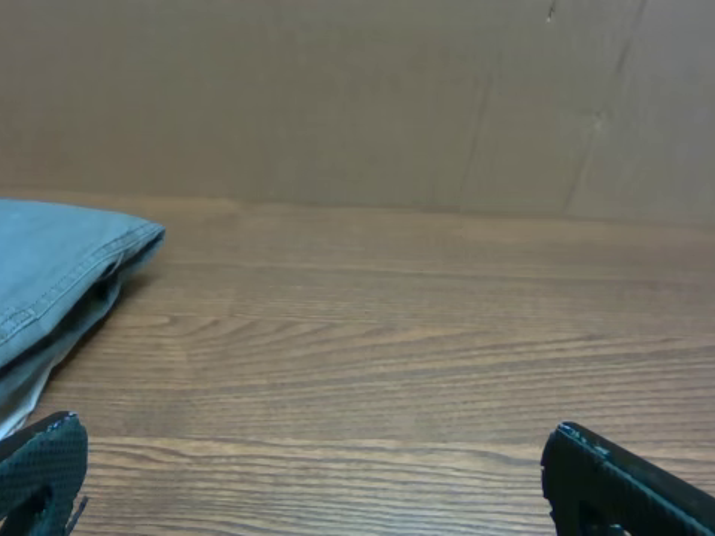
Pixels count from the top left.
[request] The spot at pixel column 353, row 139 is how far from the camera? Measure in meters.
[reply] 0.572 m
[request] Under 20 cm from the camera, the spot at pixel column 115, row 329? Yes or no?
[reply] No
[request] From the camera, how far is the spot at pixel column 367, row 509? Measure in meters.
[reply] 0.262 m
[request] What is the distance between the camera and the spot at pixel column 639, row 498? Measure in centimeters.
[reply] 7.2 cm
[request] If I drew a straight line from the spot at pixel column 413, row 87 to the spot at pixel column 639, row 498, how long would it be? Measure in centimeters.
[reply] 53.1 cm
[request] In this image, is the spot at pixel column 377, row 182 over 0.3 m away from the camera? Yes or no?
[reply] Yes
